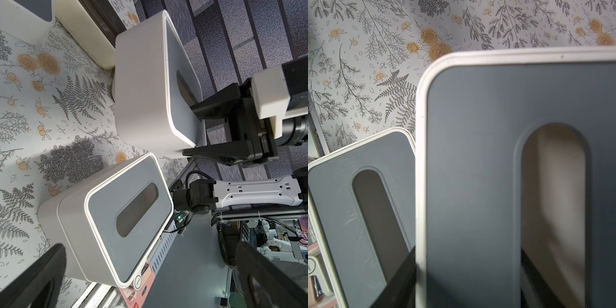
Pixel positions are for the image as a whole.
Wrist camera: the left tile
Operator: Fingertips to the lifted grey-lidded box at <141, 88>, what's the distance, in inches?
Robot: 5.2 inches
